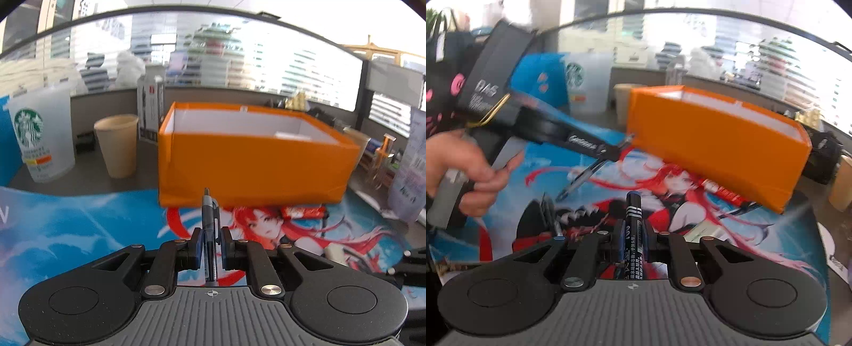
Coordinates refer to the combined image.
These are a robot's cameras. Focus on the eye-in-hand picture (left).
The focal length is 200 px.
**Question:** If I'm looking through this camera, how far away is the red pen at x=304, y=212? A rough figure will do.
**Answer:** approximately 0.26 m

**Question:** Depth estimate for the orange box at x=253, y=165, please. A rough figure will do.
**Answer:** approximately 0.23 m

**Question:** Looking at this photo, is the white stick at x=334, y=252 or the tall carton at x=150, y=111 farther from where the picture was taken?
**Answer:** the tall carton

